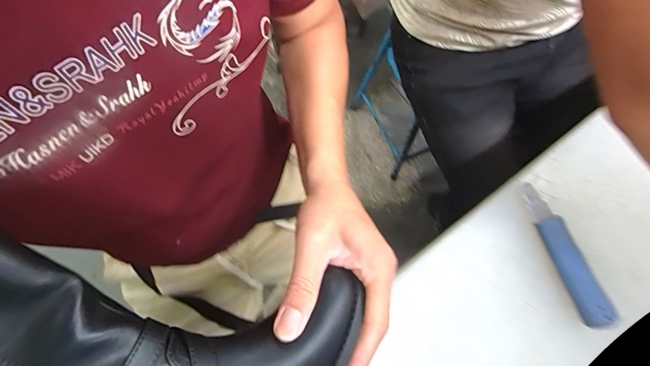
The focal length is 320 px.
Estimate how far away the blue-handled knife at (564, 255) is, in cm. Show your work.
Edge pixels: (527, 183), (606, 327)
True span across the view ≈ 17.6 cm
Span in pixels = √((606 - 527)² + (327 - 183)²) = 164 px
Depth = focal length × true span / span in pixels = 320 × 17.6 / 164 = 34.3 cm
